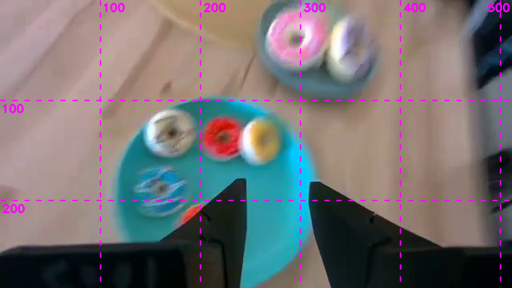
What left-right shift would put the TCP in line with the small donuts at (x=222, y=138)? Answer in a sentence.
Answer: The left-right offset of the small donuts at (x=222, y=138) with respect to the end effector is 5.4 centimeters left.
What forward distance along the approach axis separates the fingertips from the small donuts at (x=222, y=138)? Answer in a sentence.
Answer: The gripper's remaining advance to be level with the small donuts at (x=222, y=138) is 19.4 centimeters.
